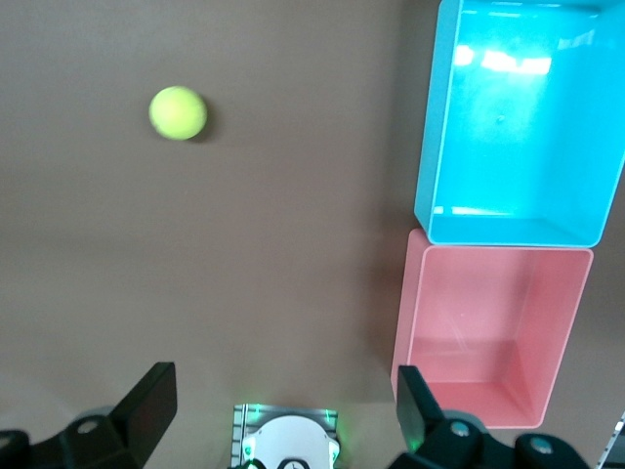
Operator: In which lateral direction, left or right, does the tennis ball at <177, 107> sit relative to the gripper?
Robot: Left for the tennis ball at <177, 107>.
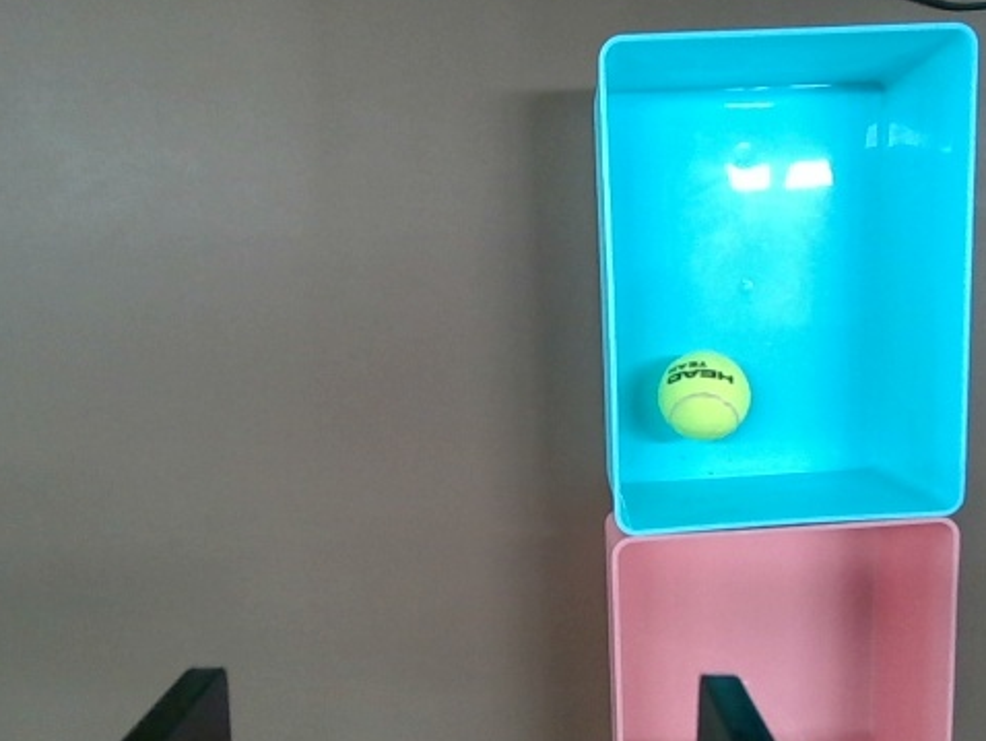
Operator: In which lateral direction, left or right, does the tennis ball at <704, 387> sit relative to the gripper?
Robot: Right for the tennis ball at <704, 387>.
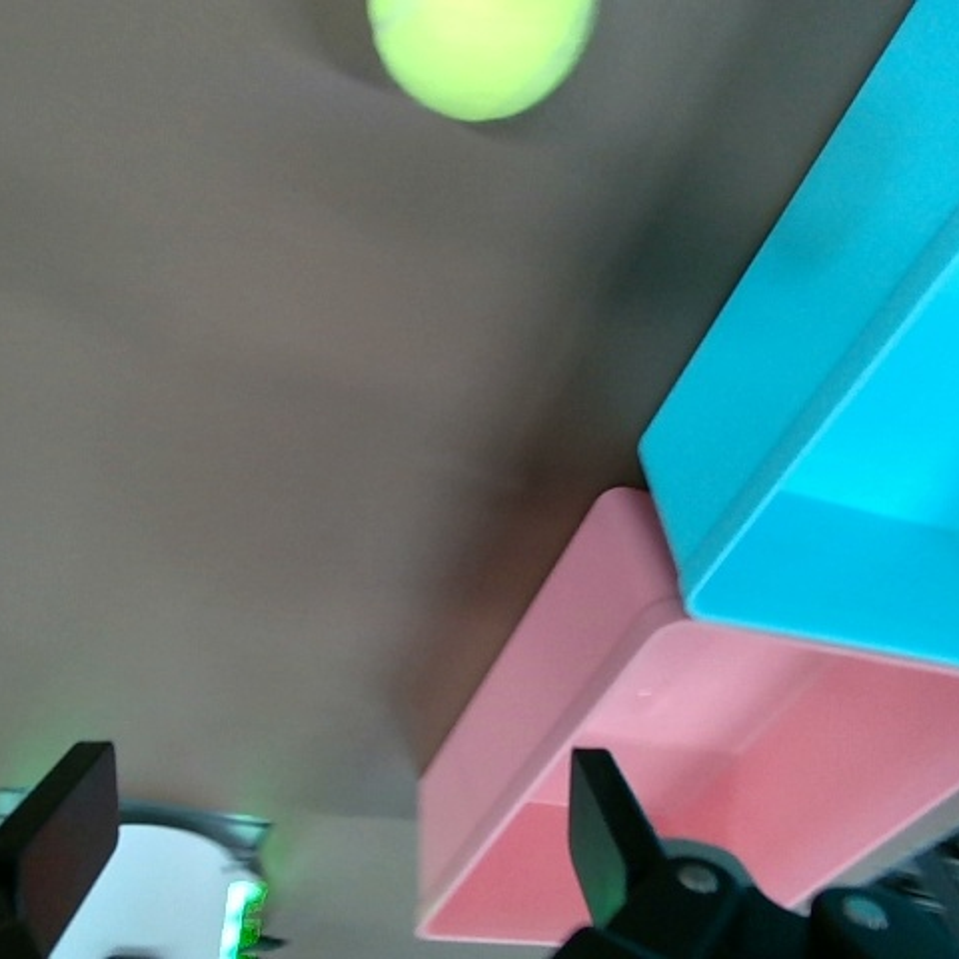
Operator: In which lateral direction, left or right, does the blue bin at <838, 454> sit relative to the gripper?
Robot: Right for the blue bin at <838, 454>.
